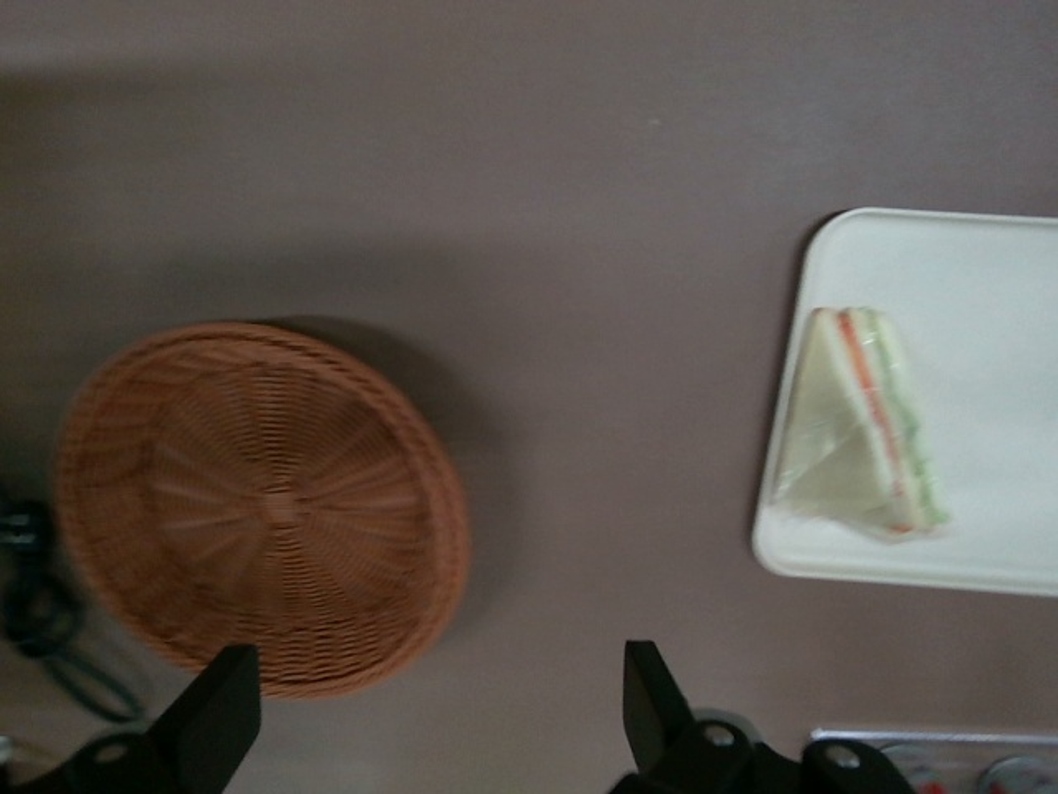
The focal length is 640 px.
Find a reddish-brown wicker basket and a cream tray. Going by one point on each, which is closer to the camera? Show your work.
Reddish-brown wicker basket: pixel (266, 505), depth ≈ 48.6 cm
Cream tray: pixel (992, 316), depth ≈ 41.9 cm
Compare the depths: 41.9 < 48.6
Answer: cream tray
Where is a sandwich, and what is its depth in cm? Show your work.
Pixel: (860, 430)
Opposite edges: (855, 528), (892, 328)
Size in the image = √((892 − 855)² + (528 − 328)²) = 203 px
Physical size ≈ 14.8 cm
Depth = focal length × physical size ÷ size in the image = 640 × 14.8 ÷ 203 = 46.7 cm
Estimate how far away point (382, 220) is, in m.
0.43
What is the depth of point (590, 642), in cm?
52.1
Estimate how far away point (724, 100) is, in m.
0.39
